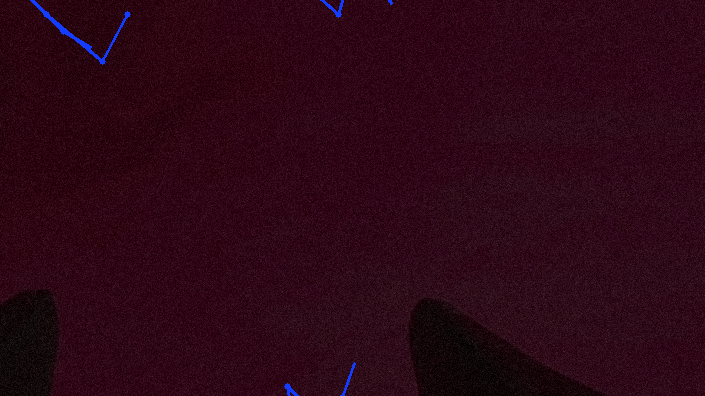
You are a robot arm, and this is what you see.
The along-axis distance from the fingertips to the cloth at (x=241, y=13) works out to 2.4 in.
